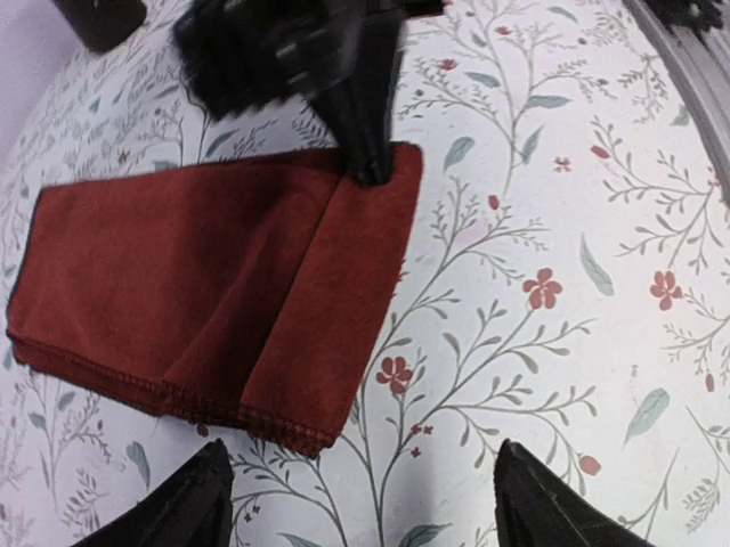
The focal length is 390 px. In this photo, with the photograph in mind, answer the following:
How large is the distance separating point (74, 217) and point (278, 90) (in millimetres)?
250

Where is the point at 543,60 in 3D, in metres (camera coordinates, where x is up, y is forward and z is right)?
(0.132, 0.205, 0.116)

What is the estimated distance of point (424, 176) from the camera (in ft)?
0.62

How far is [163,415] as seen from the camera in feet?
0.56

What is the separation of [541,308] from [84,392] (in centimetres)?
25.4

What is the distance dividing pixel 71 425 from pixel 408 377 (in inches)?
8.21

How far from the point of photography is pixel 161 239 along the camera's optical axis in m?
0.20

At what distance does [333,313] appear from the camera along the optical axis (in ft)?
0.48

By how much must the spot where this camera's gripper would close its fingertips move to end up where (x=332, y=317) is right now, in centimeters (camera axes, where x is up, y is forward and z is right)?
(3.3, 5.2, -1.1)

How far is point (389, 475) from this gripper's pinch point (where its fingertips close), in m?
0.06

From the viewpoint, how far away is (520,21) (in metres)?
0.23

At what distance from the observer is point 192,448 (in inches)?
6.39

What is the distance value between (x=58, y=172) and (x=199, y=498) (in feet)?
1.18

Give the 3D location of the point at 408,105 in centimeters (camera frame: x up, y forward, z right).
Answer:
(9.4, 21.1, 2.7)

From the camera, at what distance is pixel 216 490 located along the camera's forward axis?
8.2 cm

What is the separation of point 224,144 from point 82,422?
0.20m

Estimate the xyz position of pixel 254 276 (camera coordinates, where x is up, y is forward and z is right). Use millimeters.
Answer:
(-4, 165, -47)

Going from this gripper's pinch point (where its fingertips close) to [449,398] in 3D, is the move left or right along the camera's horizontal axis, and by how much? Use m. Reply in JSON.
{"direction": "right", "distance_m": 0.035}

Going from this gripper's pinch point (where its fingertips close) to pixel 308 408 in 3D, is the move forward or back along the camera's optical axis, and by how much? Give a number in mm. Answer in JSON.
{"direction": "forward", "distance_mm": 40}

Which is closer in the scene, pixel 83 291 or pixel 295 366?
pixel 295 366

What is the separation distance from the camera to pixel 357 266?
155mm

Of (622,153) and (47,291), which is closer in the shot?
(622,153)

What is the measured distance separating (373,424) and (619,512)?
113mm

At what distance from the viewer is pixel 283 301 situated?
154mm

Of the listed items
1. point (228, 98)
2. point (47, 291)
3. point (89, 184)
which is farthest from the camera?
point (89, 184)

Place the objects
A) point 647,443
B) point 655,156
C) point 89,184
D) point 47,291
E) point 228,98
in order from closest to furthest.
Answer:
point 228,98 < point 647,443 < point 655,156 < point 47,291 < point 89,184

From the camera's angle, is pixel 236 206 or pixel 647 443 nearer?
pixel 647 443
